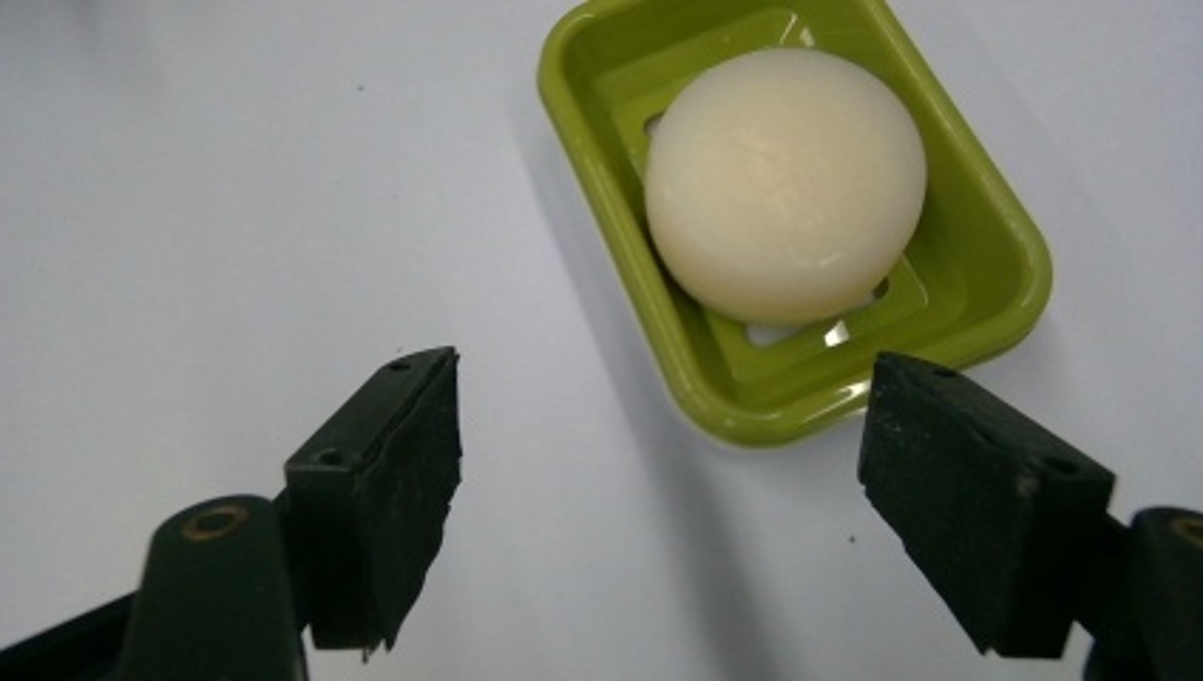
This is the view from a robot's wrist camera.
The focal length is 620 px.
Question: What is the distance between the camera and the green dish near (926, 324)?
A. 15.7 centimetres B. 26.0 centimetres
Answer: A

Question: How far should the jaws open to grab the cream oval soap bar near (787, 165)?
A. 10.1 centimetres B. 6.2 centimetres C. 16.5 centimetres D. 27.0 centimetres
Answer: B

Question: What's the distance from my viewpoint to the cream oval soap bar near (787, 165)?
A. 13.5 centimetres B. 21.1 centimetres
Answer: A

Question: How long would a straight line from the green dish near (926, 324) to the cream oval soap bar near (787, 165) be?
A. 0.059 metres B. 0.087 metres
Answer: A

